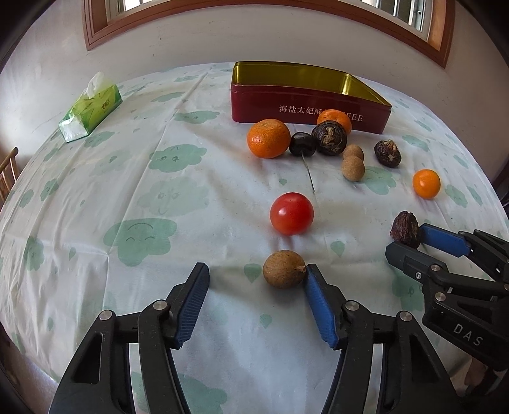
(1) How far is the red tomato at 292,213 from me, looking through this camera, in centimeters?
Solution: 12.4 centimeters
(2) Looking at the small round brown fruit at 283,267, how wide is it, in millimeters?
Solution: 25 millimeters
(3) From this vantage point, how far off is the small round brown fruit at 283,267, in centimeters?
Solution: 10.7 centimeters
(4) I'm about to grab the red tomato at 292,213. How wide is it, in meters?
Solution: 0.030 meters
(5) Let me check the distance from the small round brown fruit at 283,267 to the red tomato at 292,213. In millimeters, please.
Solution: 36 millimeters
